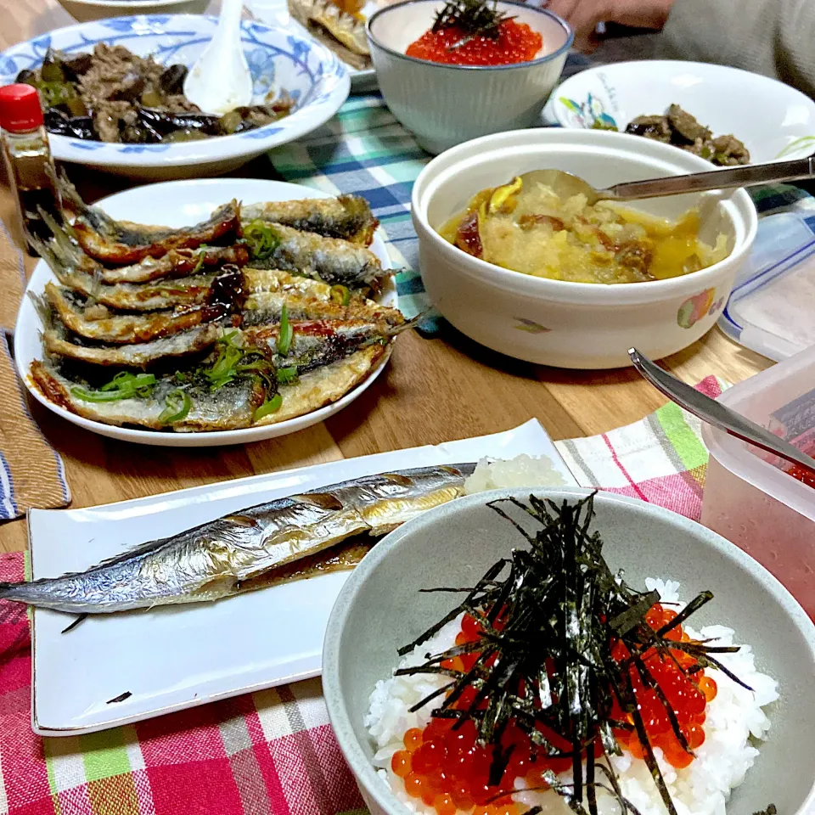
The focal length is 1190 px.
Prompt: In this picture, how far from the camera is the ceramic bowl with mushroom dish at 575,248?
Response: 27.8 in

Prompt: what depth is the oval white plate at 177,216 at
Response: 31.4 in

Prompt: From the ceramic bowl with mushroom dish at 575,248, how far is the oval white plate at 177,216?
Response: 10.7 in

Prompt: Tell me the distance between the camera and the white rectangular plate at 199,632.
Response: 21.6 in

